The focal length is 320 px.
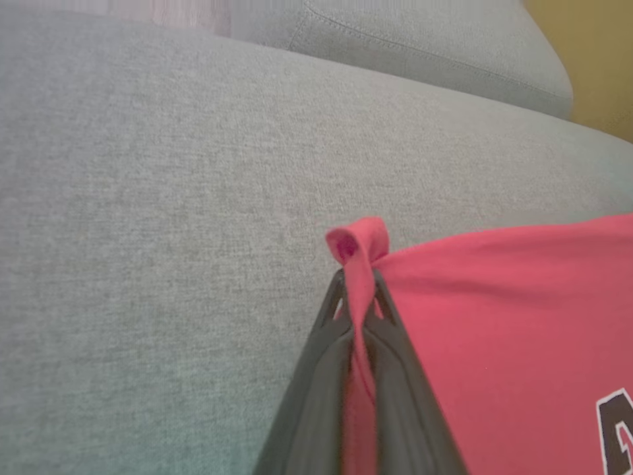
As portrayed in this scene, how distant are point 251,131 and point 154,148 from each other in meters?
0.050

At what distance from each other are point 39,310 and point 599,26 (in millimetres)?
846

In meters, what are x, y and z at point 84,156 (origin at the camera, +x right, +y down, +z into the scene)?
(-0.101, -0.035, 0.153)

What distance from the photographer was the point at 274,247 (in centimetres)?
15.2

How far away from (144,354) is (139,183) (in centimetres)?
7.5

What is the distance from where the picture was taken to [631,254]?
0.179m

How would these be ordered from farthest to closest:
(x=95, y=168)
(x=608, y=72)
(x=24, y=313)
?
(x=608, y=72), (x=95, y=168), (x=24, y=313)

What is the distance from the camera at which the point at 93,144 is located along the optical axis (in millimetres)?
157

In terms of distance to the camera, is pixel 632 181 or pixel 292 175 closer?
pixel 292 175

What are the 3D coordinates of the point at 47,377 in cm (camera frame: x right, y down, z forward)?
(-8.7, 4.5, 10.9)

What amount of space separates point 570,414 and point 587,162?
0.285 m

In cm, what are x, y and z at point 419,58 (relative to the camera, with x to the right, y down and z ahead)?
(13.5, -23.5, 41.5)

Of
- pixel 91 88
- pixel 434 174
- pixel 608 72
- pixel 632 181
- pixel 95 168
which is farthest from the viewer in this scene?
pixel 608 72

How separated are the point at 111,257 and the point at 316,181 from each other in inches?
3.92

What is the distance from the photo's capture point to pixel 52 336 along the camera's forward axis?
0.115 meters

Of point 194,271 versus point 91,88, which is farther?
point 91,88

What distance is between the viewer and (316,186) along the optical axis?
177 millimetres

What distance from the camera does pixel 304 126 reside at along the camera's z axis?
0.665ft

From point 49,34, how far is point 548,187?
1.152ft

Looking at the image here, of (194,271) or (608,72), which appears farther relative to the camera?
(608,72)

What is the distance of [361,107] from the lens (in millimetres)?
233

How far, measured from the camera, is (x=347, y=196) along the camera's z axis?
179 millimetres

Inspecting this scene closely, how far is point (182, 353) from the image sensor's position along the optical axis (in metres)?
0.121
